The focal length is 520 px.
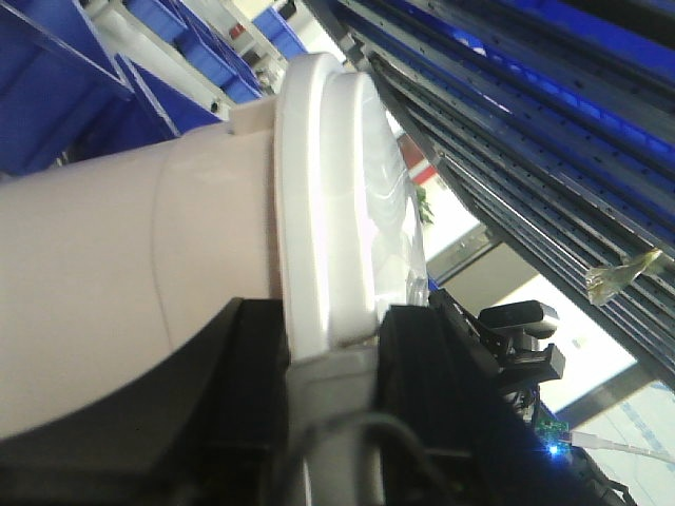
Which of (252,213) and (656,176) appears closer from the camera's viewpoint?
(252,213)

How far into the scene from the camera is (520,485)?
66 millimetres

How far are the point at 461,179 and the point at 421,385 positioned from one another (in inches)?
53.67

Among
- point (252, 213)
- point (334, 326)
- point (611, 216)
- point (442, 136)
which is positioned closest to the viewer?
point (334, 326)

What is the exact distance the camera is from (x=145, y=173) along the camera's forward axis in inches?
5.88

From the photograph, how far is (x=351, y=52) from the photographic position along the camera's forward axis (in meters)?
1.03

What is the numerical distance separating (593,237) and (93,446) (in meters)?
0.90

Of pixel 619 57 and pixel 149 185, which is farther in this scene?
pixel 619 57

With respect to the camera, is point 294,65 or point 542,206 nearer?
point 294,65

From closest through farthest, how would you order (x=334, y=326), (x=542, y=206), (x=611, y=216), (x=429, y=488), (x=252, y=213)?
(x=429, y=488) < (x=334, y=326) < (x=252, y=213) < (x=611, y=216) < (x=542, y=206)

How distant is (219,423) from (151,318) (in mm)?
66

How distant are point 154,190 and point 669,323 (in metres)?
0.98

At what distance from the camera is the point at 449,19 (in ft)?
1.94

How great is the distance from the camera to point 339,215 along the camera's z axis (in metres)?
0.11

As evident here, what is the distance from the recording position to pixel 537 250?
1.25 meters

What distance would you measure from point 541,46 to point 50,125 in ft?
1.76

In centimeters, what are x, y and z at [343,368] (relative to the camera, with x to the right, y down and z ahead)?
(0.3, 2.8, 10.3)

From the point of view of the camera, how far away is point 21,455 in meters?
0.06

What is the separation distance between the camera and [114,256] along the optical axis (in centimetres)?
13.8

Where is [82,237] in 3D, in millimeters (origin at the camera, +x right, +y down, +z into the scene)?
(-67, 2, 142)

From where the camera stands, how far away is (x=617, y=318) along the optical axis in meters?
1.10

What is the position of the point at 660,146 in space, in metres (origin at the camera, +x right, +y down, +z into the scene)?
(0.296, -0.074, 0.462)

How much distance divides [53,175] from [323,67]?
0.324 feet
